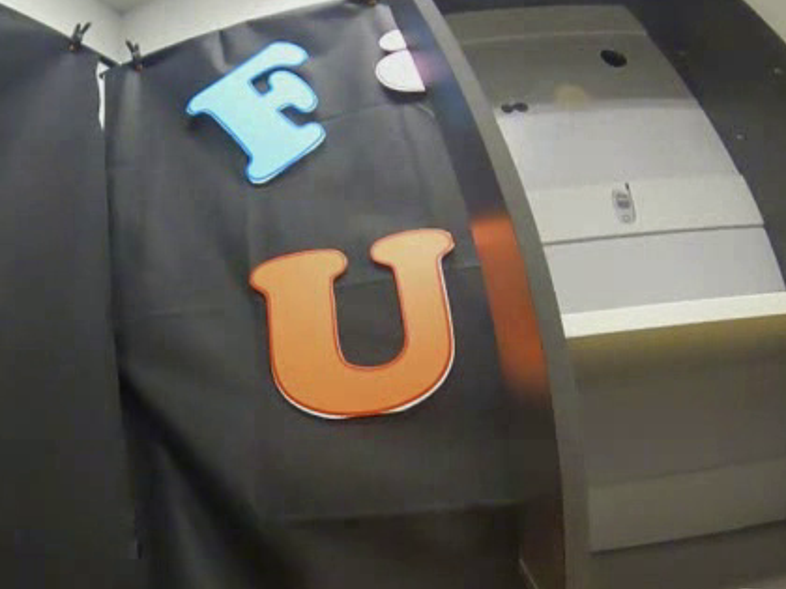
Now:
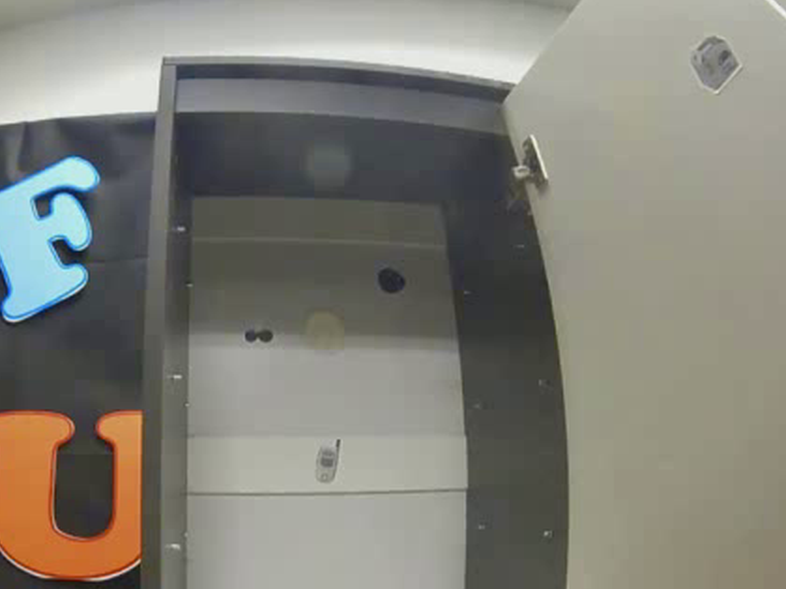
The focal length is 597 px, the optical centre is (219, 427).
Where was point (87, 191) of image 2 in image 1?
[299, 66]
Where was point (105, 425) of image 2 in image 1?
[379, 250]
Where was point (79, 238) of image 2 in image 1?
[306, 102]
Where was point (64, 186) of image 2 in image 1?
[277, 65]
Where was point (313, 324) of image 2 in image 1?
[561, 94]
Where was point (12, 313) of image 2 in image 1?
[257, 176]
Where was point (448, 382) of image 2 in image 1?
[701, 129]
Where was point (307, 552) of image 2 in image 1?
[632, 303]
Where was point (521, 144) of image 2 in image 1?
out of view
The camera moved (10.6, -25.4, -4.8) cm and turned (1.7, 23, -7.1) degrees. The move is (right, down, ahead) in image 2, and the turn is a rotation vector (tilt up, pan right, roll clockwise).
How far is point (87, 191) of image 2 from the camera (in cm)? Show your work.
Same point in image 1: (299, 66)
Lens distortion: too large to triangulate
Depth by eye ≈ 101.5 cm
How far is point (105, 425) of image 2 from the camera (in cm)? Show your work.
Same point in image 1: (379, 250)
Lens distortion: too large to triangulate
Depth by eye ≈ 91.5 cm
